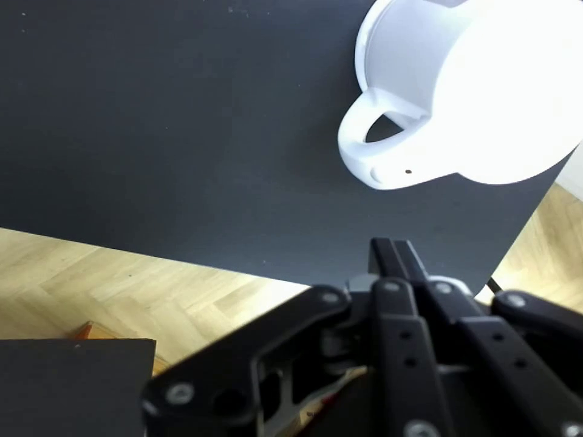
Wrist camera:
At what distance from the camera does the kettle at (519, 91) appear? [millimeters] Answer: It's 284 millimeters away.
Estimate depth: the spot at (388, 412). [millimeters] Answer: The spot at (388, 412) sits about 72 millimeters away.
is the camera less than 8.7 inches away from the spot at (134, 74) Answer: No
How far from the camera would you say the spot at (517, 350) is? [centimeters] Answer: Maybe 9.1 centimeters.
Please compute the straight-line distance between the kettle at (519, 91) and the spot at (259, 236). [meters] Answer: About 0.315 meters apart.
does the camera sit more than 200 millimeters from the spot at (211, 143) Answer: Yes
